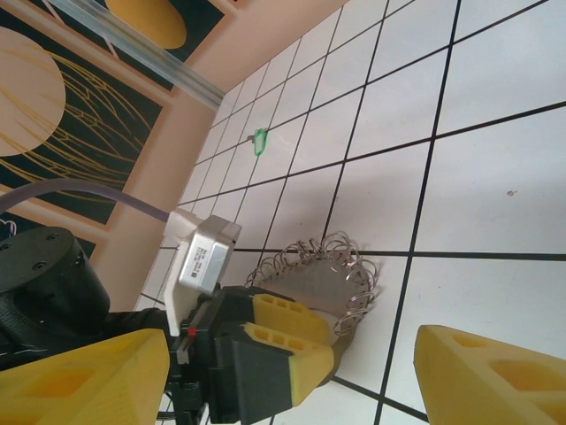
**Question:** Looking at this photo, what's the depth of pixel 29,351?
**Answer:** 8.0 inches.

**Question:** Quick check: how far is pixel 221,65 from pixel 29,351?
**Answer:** 28.4 inches.

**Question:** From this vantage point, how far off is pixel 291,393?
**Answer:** 8.3 inches.

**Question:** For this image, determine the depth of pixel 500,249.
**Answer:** 8.2 inches.

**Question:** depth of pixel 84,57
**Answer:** 29.0 inches.

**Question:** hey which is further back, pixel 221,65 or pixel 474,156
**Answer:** Pixel 221,65.

